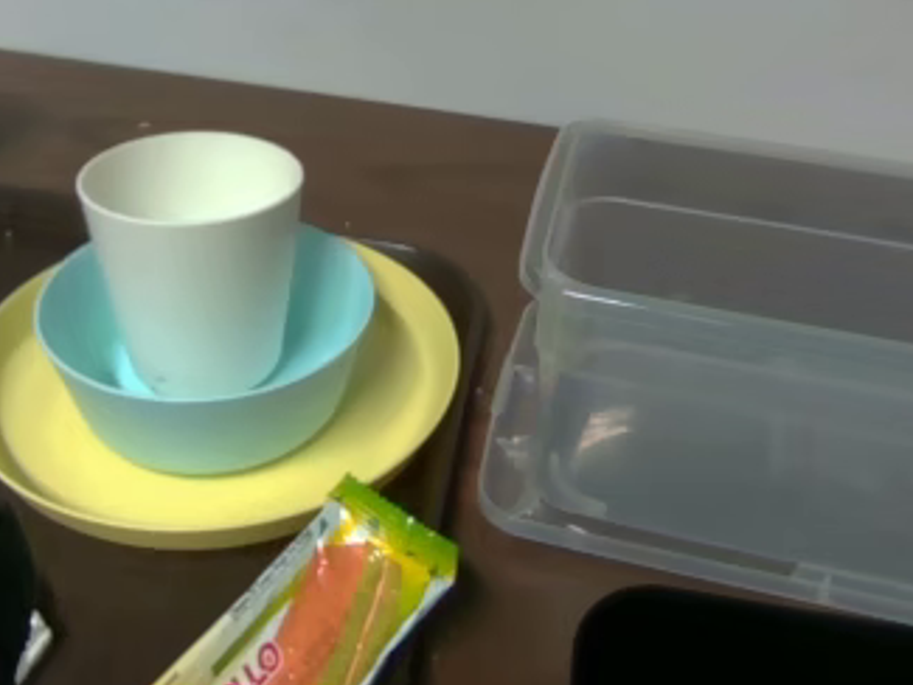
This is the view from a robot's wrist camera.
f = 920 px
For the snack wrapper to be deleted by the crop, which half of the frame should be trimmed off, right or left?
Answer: Left
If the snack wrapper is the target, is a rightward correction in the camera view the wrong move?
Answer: Yes
